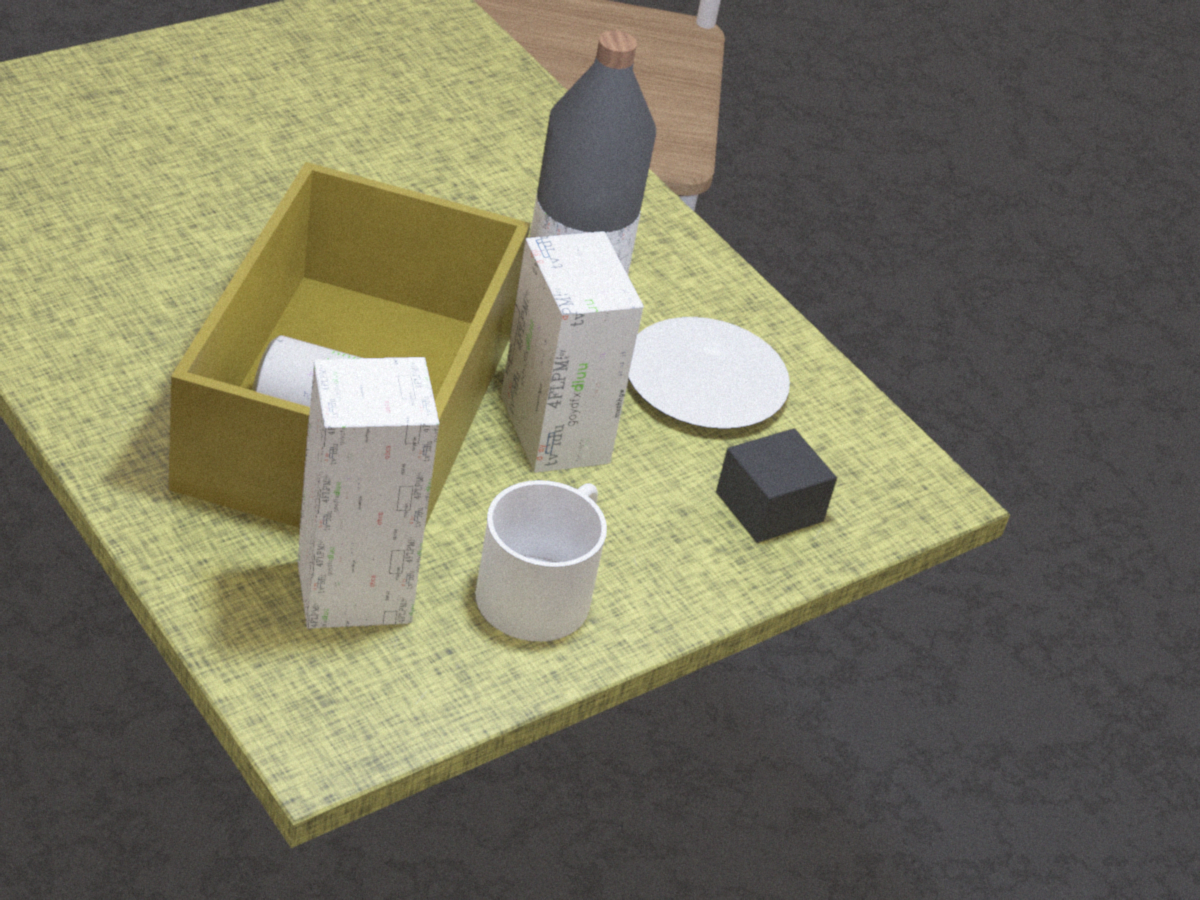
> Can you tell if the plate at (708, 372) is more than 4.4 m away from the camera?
Nope.
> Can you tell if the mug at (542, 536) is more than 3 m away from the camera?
Nope.
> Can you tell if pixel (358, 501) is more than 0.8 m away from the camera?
Yep.
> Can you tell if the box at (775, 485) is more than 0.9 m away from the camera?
Yep.
